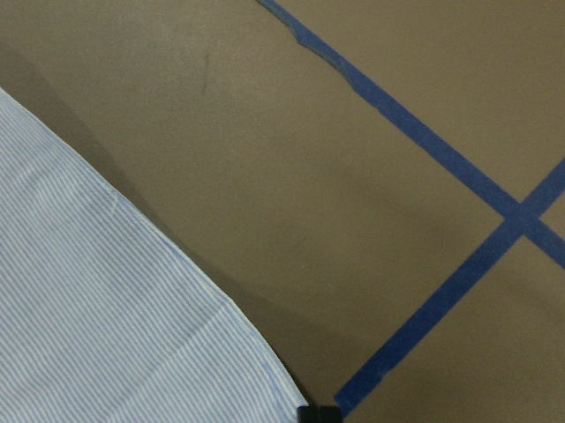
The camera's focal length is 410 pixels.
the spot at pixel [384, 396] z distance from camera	0.187 m
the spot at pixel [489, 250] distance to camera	0.191 m
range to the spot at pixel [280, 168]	0.213 m
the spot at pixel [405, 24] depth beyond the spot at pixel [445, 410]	0.036 m
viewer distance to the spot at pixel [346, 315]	0.195 m
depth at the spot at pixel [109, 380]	0.203 m
